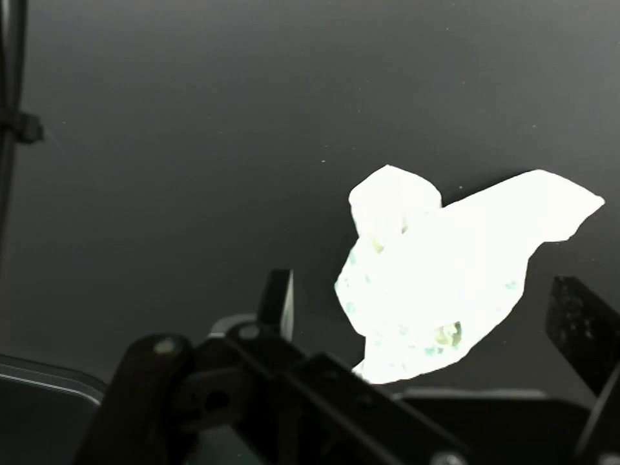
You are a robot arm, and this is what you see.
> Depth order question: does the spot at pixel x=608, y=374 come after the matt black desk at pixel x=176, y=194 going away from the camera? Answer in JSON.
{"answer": false}
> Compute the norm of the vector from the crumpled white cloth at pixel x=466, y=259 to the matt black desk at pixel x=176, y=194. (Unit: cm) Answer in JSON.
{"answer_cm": 26.5}
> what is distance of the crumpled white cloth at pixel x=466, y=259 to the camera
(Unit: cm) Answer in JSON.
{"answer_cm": 38.3}
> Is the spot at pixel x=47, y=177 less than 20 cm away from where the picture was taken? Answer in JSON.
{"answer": false}
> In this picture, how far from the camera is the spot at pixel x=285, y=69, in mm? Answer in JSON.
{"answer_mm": 392}
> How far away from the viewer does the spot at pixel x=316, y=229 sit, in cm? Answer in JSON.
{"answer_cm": 43.7}
